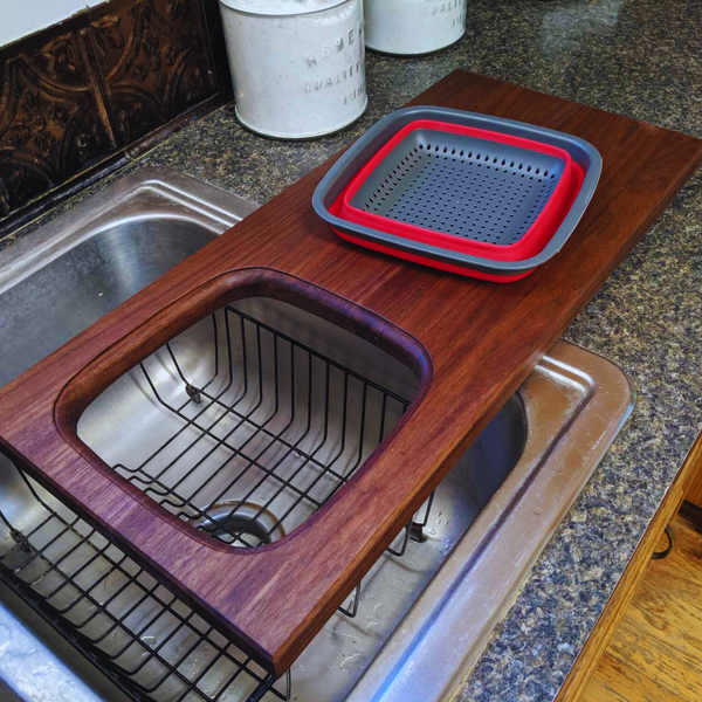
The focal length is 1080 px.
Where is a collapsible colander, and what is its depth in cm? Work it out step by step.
Location: (461, 192)
Opposite edges: (318, 187), (592, 192)
Size in pixels = sqrt((592 - 318)^2 + (192 - 187)^2) = 274 px
Actual size: about 29.1 cm
Depth = focal length * actual size / size in pixels = 1080 * 29.1 / 274 = 114.7 cm
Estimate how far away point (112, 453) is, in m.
1.272
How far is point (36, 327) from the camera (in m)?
1.245
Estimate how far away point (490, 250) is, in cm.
106.3
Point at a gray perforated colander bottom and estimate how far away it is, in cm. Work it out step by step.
Location: (461, 185)
Opposite edges: (365, 183), (552, 190)
Size in pixels = sqrt((552 - 365)^2 + (190 - 183)^2) = 187 px
Actual size: about 20.2 cm
Depth = focal length * actual size / size in pixels = 1080 * 20.2 / 187 = 116.7 cm
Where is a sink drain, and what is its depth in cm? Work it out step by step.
Location: (241, 524)
Opposite edges: (198, 520), (284, 530)
Size in pixels = sqrt((284 - 198)^2 + (530 - 520)^2) = 87 px
Actual size: about 9.9 cm
Depth = focal length * actual size / size in pixels = 1080 * 9.9 / 87 = 122.9 cm
